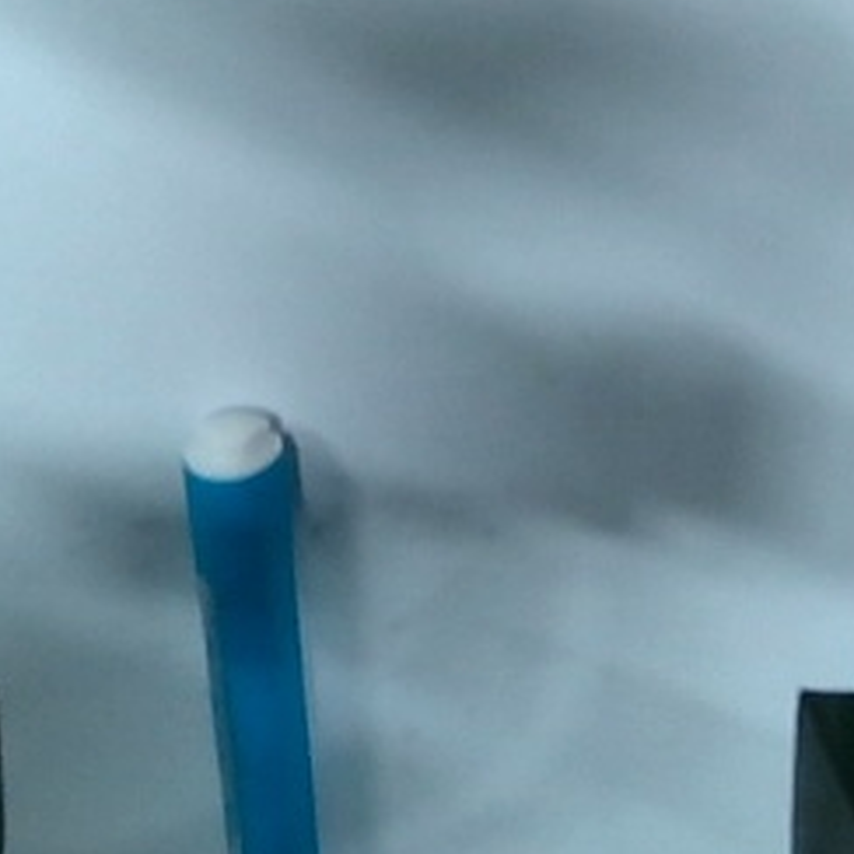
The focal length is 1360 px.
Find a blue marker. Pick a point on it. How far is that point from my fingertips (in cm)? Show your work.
Where the fingertips would meet: at (409, 723), depth ≈ 16.4 cm
Blue marker: at (246, 488), depth ≈ 20.6 cm
Ahead = object depth − fingertip depth = 20.6 − 16.4 = 4.2 cm
Right of the fingertips ≈ -2.8 cm
Down from the fingertips ≈ -2.0 cm
Distance = √(ahead² + right² + down²) = √(4.2² + (-2.8)² + (-2.0)²) = 5.4 cm
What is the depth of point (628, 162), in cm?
20.2
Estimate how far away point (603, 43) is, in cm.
19.7
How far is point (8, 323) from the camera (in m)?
0.21
